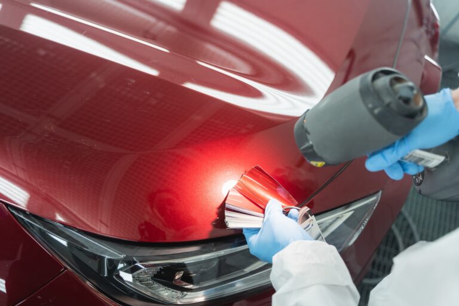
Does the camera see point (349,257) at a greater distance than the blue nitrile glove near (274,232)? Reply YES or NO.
YES.
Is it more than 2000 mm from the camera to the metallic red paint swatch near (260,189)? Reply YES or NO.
NO.
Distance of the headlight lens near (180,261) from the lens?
1075 mm.
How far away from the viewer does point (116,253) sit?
1063 mm.
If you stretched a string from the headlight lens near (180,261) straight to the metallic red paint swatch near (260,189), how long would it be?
202 mm.
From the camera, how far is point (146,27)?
1214 mm.
